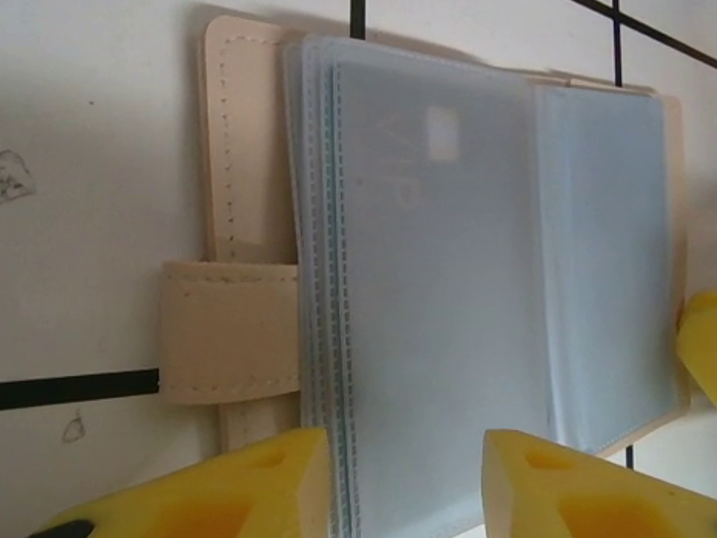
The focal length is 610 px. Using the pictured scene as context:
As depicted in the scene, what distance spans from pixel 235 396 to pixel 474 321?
0.183ft

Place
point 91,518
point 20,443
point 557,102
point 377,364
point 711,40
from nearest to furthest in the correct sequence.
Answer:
point 91,518
point 20,443
point 377,364
point 557,102
point 711,40

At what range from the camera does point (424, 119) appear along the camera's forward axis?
0.123 metres

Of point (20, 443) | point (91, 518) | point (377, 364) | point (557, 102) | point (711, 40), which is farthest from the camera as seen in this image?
point (711, 40)

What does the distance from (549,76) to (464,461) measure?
4.04 inches

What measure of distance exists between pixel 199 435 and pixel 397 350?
38 millimetres

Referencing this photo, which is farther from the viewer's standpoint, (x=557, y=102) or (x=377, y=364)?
(x=557, y=102)

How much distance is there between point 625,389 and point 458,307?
0.074 meters

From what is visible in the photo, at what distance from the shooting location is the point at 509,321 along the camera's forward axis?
0.139 m

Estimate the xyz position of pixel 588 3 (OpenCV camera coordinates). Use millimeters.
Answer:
(69, -80, 174)

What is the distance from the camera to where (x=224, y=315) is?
9.9 centimetres

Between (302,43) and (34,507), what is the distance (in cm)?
8.6

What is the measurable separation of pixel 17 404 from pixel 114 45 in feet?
0.186

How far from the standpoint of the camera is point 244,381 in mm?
100

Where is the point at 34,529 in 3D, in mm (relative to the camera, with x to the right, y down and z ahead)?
(-47, 37, 93)

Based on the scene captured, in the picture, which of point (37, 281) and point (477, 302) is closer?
point (37, 281)

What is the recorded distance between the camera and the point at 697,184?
21.1cm

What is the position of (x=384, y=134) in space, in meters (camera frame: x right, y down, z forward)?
(0.005, -0.026, 0.116)

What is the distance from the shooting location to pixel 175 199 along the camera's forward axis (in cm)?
10.4

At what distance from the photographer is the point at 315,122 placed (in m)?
0.109

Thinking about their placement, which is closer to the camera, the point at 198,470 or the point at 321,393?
the point at 198,470

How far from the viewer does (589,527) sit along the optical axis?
0.237 ft

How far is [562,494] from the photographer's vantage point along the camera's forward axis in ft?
0.232
